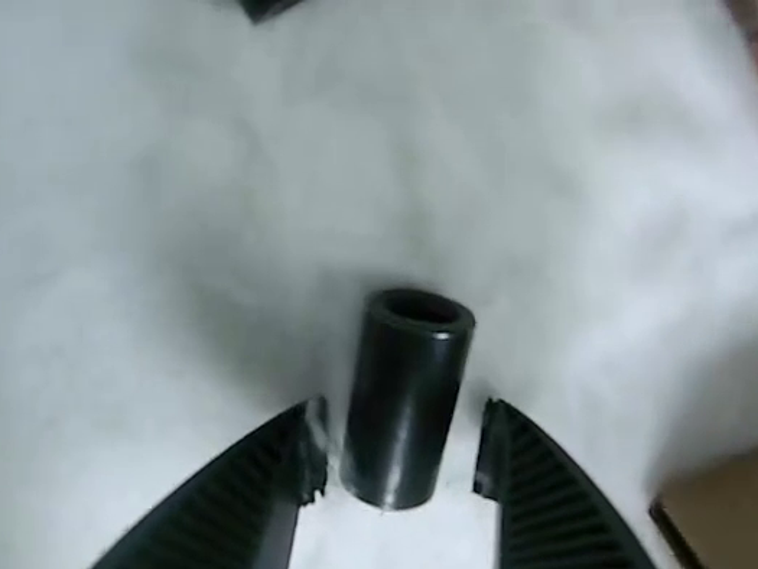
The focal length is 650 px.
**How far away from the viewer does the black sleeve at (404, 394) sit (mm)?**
123

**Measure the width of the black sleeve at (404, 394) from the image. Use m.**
0.021

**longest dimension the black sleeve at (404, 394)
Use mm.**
44

